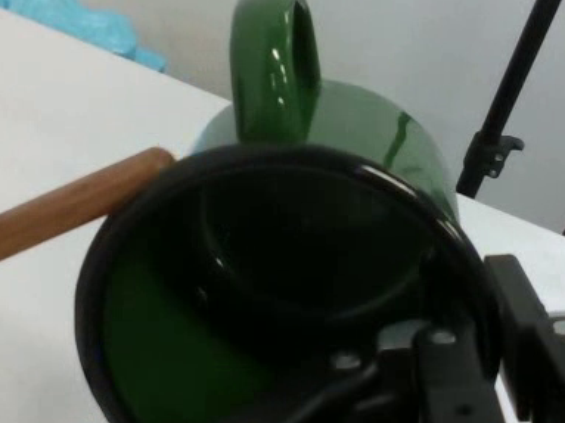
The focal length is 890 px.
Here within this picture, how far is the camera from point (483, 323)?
170 millimetres

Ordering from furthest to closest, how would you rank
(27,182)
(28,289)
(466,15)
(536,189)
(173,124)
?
(536,189), (466,15), (173,124), (27,182), (28,289)

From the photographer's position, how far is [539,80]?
0.99 meters

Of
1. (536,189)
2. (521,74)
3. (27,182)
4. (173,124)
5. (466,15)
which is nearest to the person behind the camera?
(27,182)

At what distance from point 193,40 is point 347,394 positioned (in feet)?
3.45

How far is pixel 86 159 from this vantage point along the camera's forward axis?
58.7cm

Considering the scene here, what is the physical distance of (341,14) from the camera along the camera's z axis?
3.412 feet

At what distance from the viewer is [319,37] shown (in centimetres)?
107.4

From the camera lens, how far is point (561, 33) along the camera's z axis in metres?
0.94

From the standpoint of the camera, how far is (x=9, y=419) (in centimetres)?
46.2

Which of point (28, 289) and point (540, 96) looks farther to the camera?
point (540, 96)

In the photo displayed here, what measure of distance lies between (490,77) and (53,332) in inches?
26.59

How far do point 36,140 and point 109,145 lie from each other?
0.152 ft

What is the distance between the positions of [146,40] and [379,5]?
0.34 metres

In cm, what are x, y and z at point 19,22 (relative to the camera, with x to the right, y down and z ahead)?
(-19.1, -13.8, 66.5)

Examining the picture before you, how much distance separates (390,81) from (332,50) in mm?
79

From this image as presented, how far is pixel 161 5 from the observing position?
113.5cm

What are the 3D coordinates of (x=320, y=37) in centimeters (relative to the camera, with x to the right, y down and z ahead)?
(4.6, -21.1, 107.3)

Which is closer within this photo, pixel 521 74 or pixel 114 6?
pixel 521 74

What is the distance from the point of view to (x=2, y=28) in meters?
0.66

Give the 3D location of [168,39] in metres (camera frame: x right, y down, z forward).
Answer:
(-0.147, -0.225, 1.169)

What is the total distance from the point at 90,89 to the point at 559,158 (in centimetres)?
63.6

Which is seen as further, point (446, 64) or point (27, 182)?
point (446, 64)
